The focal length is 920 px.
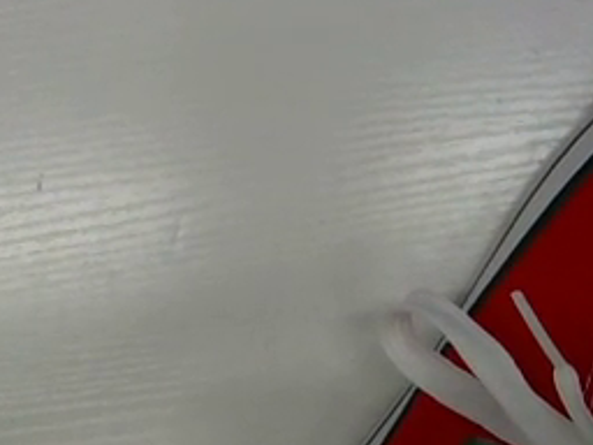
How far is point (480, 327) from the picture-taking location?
0.212 m

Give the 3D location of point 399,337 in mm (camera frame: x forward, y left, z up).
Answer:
(229, -25, -29)

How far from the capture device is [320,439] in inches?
10.25

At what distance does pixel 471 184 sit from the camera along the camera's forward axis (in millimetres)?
261

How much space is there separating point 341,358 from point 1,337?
0.330 feet

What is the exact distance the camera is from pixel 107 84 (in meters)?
0.266

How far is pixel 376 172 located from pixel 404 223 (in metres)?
0.016

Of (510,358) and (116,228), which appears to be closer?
(510,358)

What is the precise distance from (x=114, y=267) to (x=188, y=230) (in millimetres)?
24

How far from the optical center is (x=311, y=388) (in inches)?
10.28

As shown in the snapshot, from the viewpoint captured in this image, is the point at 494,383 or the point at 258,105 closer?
the point at 494,383

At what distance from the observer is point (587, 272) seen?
0.724 feet

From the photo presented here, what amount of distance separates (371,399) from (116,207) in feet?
0.301

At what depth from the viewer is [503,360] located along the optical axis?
0.662ft

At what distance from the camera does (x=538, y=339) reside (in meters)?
0.201

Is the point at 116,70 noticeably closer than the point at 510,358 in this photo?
No

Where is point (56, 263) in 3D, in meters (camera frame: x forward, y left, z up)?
(0.265, 0.070, -0.012)

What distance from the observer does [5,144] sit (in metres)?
0.266

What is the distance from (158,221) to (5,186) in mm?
47

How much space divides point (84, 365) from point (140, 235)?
4.2 cm

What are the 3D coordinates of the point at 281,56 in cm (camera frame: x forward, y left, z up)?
(26.4, 0.5, 4.5)
